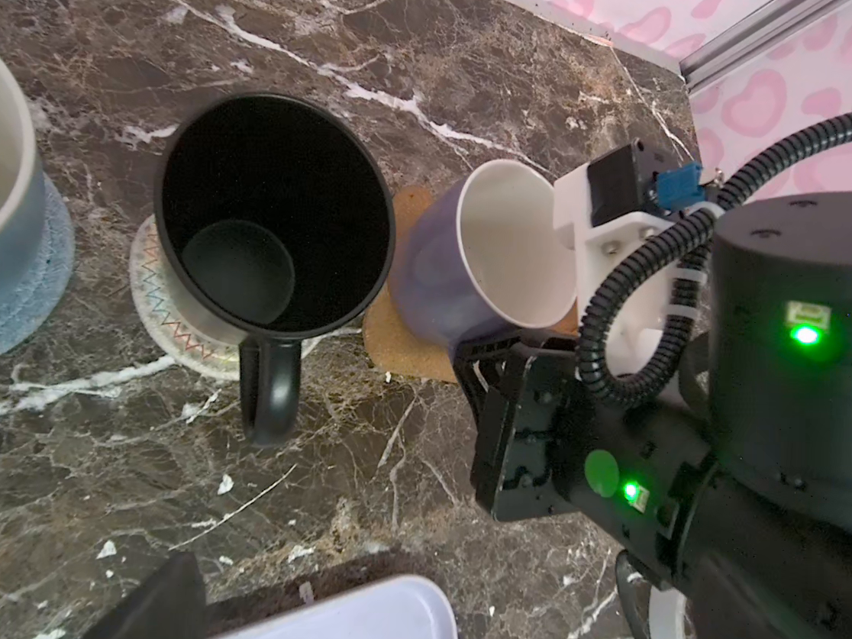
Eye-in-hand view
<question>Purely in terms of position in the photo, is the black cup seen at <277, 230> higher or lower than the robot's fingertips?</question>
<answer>higher</answer>
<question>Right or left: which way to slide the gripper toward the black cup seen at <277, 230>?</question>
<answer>left</answer>
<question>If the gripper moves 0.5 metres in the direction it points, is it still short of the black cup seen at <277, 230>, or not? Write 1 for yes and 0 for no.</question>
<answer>0</answer>
